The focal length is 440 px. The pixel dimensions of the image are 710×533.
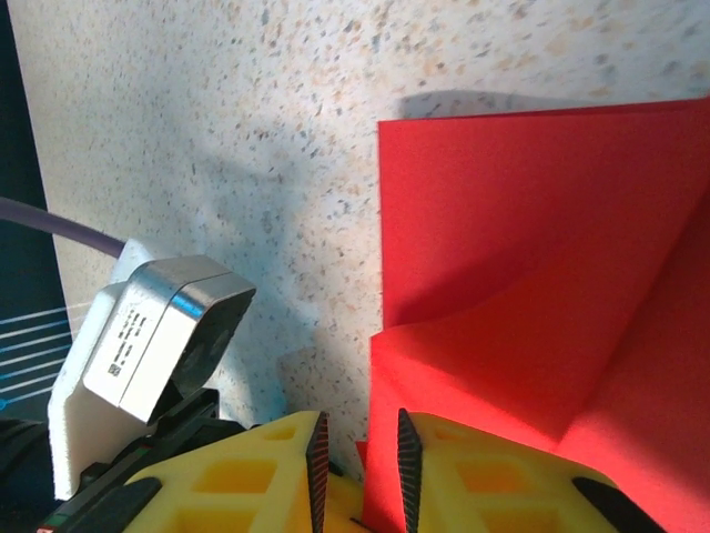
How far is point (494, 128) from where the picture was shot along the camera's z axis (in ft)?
0.31

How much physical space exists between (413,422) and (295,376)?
106 millimetres

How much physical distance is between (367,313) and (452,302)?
36 millimetres

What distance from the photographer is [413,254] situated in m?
0.12

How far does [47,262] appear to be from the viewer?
533 mm

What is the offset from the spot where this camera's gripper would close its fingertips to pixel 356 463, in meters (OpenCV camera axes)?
(-0.001, 0.037, 0.068)

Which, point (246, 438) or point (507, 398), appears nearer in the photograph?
point (246, 438)

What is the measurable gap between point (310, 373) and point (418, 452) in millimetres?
106

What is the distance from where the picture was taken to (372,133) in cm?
12.4

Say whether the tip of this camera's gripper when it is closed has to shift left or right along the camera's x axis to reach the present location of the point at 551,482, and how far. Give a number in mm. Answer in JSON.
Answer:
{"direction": "right", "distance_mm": 26}

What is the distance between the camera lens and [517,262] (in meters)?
0.10

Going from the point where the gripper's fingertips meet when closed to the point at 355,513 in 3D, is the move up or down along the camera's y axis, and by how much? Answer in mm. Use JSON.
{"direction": "down", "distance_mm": 48}

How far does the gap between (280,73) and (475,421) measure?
0.412 feet

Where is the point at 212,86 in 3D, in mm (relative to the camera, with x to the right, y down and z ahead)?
(-60, -78, 181)

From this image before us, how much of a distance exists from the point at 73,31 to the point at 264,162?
0.25 metres

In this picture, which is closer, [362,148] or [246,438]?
[246,438]

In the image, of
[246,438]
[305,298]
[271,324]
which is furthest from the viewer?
[271,324]

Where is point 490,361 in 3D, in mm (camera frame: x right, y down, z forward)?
(33, 22, 108)

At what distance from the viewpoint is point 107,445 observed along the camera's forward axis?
0.451 ft

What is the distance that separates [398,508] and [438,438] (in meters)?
0.08

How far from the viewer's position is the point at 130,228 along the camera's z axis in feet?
0.97

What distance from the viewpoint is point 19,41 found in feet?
1.42

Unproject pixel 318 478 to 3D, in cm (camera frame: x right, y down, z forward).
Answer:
(-0.7, 3.9, 8.2)

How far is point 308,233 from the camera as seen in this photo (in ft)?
0.50

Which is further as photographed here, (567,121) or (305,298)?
(305,298)

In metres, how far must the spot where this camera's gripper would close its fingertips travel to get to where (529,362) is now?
0.04

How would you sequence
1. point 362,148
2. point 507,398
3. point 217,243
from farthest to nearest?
point 217,243 → point 362,148 → point 507,398
